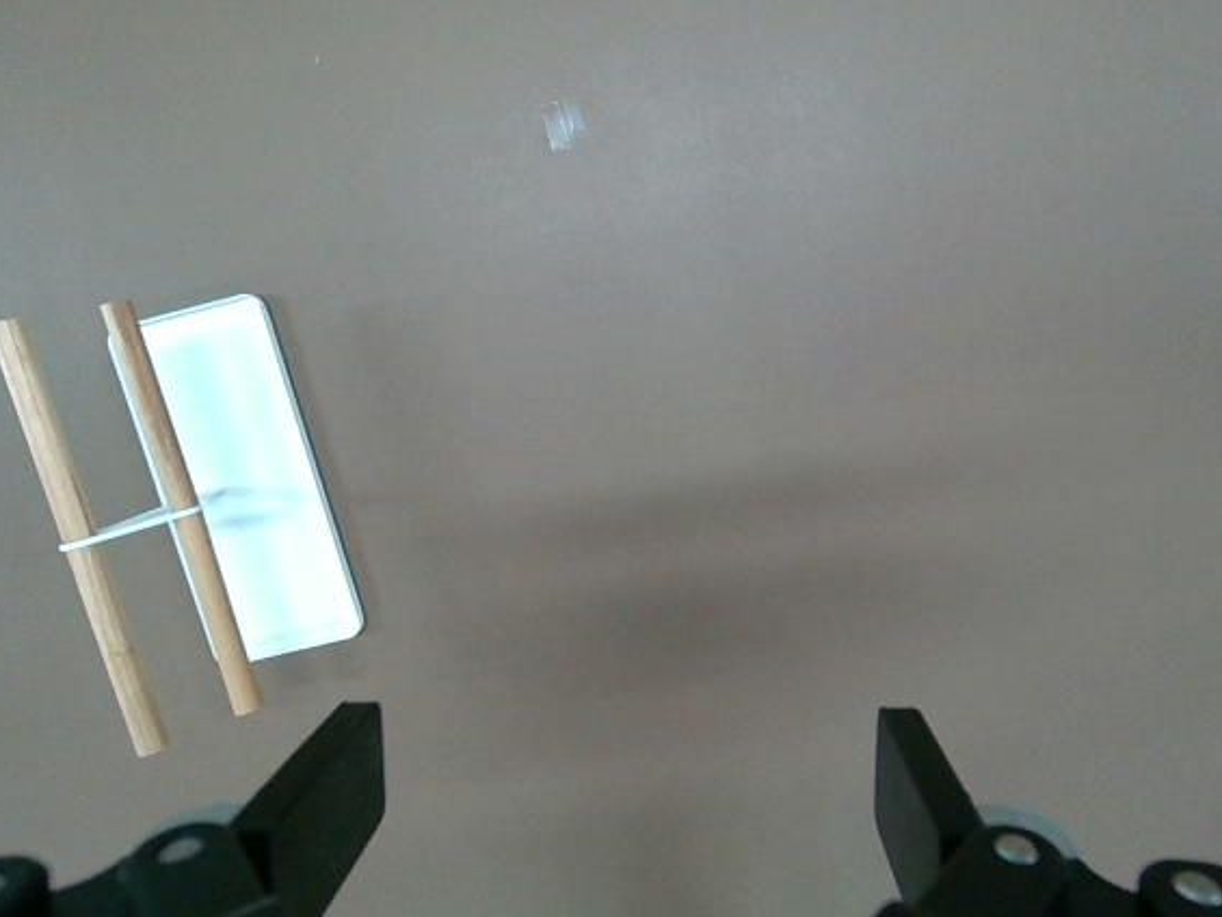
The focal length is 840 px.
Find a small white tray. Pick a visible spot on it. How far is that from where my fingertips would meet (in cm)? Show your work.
Where the fingertips would meet: pixel (633, 724), depth: about 16.4 cm
Small white tray: pixel (215, 353), depth: about 55.5 cm
Forward = object depth - fingertip depth = 55.5 - 16.4 = 39.1 cm
Right of the fingertips: about -30.3 cm
Down from the fingertips: about -9.8 cm
Straight-line distance = sqrt(forward^2 + right^2 + down^2) = sqrt(39.1^2 + (-30.3)^2 + (-9.8)^2) = 50.4 cm
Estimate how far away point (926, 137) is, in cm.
53.5
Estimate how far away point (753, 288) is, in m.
0.549
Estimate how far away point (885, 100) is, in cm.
53.3
